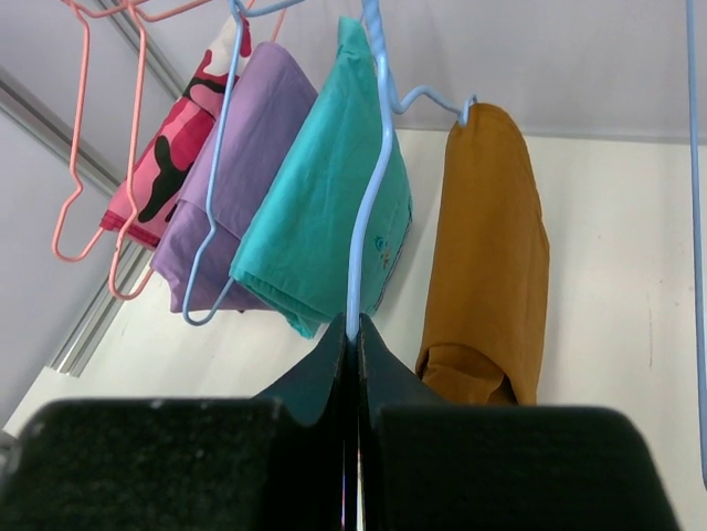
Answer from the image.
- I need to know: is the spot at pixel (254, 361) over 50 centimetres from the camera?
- Yes
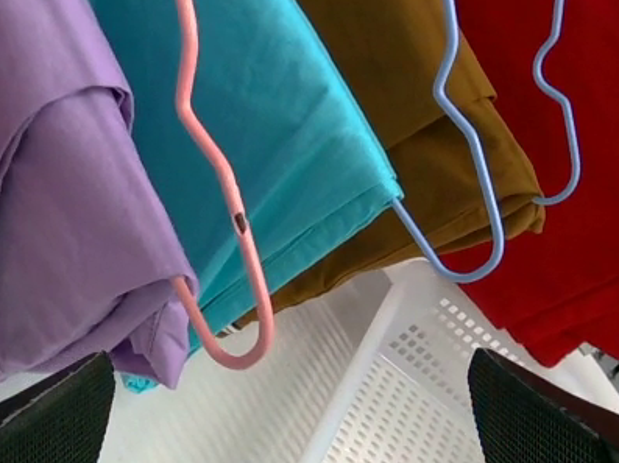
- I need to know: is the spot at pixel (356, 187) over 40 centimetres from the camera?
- No
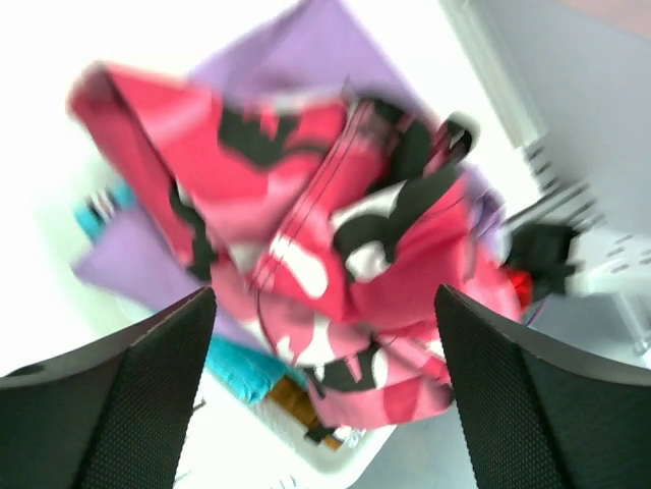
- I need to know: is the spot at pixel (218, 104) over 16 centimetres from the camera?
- Yes
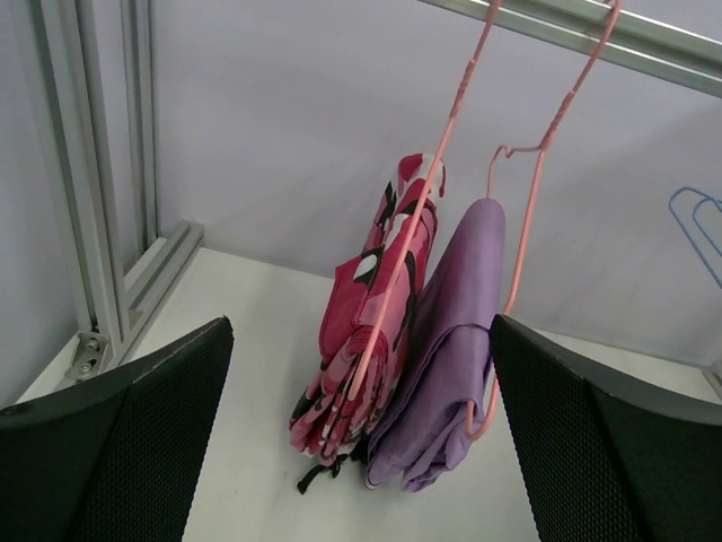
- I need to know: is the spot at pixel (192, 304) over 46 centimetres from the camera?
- Yes
